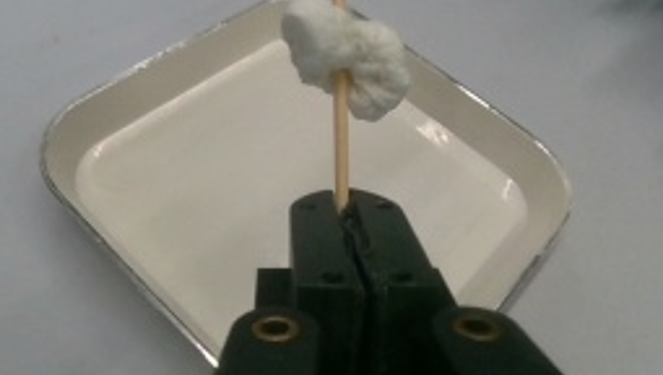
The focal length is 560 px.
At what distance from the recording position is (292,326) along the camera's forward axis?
6.9 cm

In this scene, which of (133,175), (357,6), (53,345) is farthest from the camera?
(357,6)

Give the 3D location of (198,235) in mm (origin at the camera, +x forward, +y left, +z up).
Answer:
(187, 45, -16)

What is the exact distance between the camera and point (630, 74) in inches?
11.85

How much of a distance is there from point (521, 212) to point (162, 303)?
0.142 m

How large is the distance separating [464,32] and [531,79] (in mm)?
41

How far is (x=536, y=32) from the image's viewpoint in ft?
1.005

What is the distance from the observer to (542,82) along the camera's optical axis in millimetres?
281

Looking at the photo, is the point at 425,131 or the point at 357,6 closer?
the point at 425,131

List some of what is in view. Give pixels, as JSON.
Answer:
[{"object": "thin wooden skewer", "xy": [341, 141]}]

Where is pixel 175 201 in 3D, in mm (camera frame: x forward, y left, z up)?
(193, 55, -5)

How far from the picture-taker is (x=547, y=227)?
0.211 metres

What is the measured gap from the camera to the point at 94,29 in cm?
23.7

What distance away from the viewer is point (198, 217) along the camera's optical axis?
191 mm

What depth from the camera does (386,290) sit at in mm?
77

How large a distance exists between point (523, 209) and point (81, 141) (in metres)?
0.168

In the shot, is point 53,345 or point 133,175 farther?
point 133,175

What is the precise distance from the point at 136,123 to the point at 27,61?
57mm
